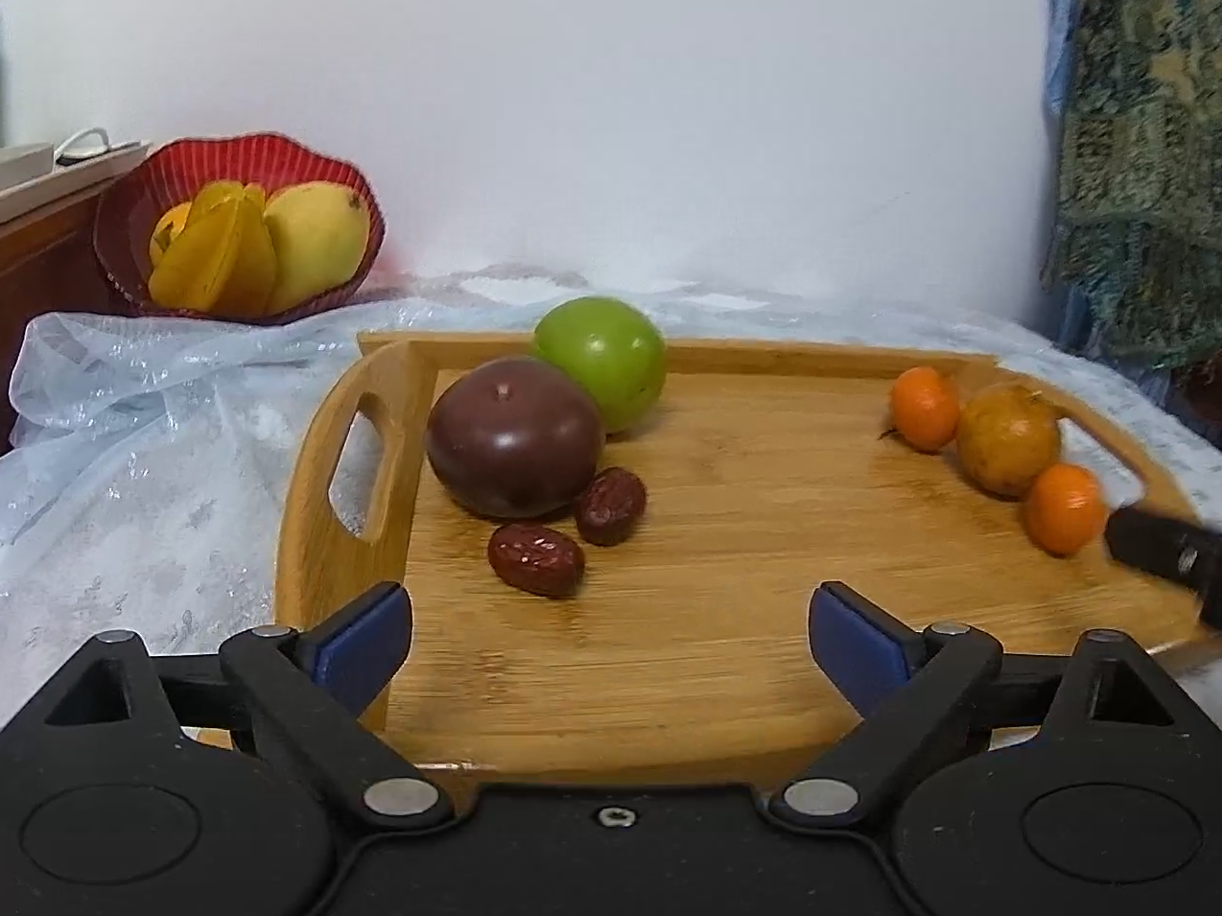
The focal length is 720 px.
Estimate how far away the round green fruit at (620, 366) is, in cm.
30.3
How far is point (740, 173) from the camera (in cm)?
64.5
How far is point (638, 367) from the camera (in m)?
0.294
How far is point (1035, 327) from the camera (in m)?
0.771
